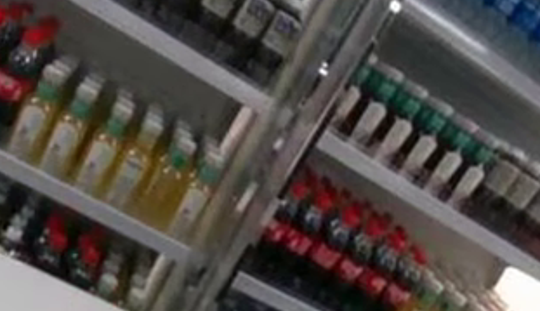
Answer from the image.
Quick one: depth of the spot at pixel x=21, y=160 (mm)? about 1117 mm
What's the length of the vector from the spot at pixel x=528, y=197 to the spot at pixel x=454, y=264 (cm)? about 43.1 cm
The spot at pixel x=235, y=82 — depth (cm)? about 116.4 cm
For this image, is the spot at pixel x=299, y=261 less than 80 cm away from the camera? nope
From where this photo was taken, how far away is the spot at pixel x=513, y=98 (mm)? about 1480 mm
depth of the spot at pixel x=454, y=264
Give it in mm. about 1792 mm
